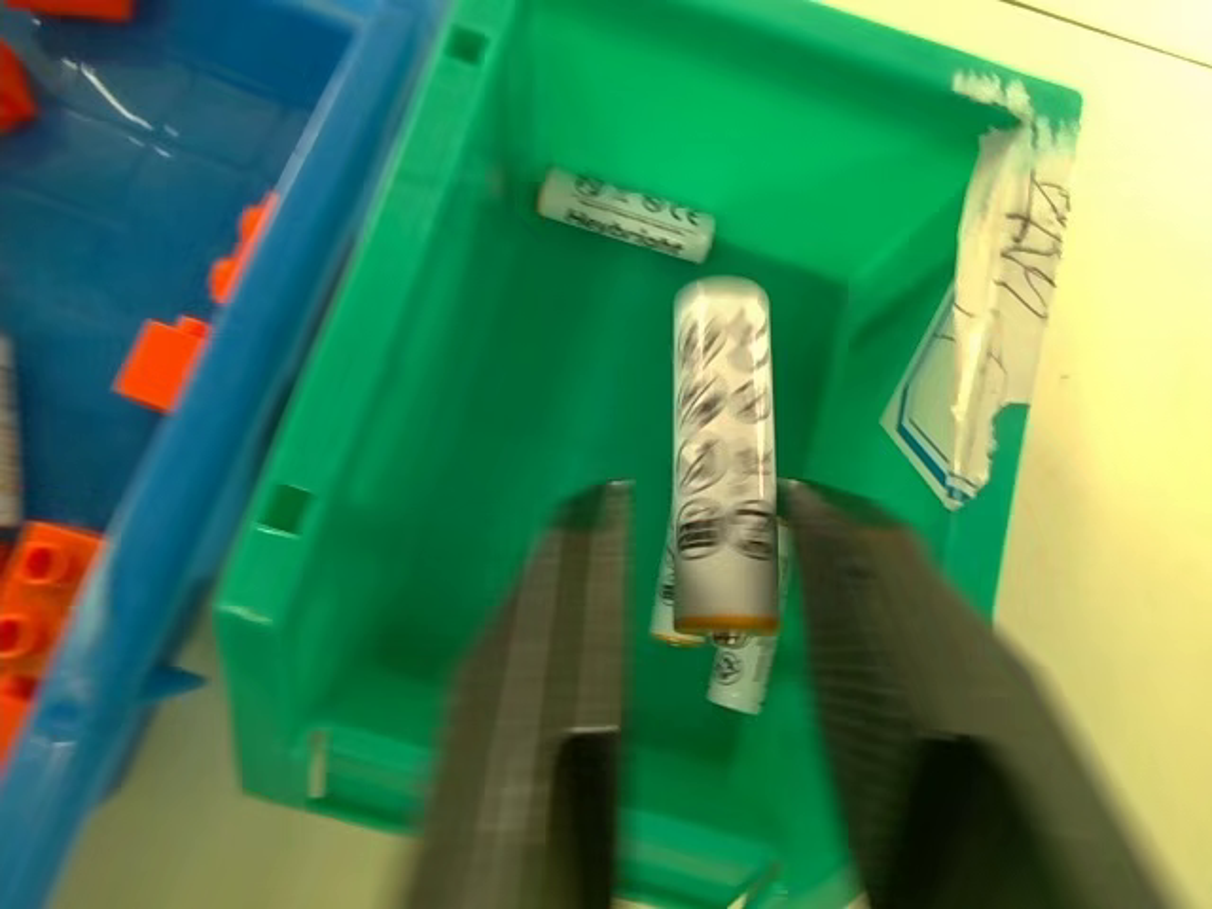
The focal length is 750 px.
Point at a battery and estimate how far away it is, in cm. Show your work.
Position in the image: (726, 538)
Endpoints: (674, 456), (772, 455)
Size in the image = sqrt((772 - 674)**2 + (456 - 455)**2) = 98 px
True size ~ 1.4 cm
Depth = focal length * true size / size in the image = 750 * 1.4 / 98 = 10.7 cm
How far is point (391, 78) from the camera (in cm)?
15.7
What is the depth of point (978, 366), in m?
0.14
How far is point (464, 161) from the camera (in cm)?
14.0
